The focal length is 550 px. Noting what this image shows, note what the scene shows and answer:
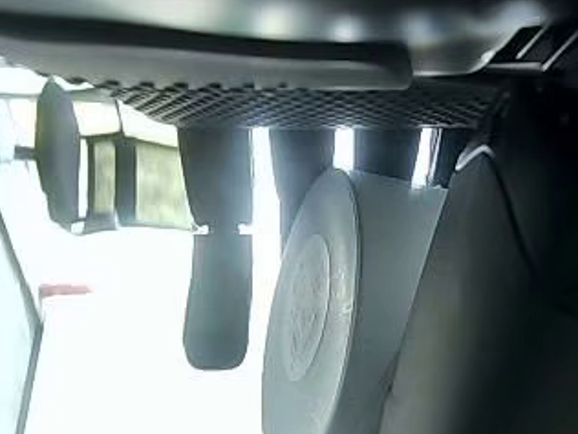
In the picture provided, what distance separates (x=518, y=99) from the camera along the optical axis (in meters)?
0.06

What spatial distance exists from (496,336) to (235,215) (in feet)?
0.32

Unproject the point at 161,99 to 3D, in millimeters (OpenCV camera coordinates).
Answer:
(-18, -17, 83)

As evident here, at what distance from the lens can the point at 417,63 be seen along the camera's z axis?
0.202 ft

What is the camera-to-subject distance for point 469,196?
0.07 metres

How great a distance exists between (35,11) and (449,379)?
0.194 feet

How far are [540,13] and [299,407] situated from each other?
0.09 metres

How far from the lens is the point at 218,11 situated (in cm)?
5.6

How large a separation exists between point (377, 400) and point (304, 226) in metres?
0.04

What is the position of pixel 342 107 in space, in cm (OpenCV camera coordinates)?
(0.8, -1.6, 8.3)

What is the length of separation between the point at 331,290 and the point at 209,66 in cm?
5.5

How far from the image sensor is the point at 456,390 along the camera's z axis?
6.3 centimetres

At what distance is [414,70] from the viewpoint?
0.06m

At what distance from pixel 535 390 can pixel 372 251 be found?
4.6 centimetres

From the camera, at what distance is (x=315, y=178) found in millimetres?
130

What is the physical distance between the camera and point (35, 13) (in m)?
0.06

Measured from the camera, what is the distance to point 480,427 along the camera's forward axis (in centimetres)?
6.0

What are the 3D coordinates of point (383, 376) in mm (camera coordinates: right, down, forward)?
(17, 28, 96)
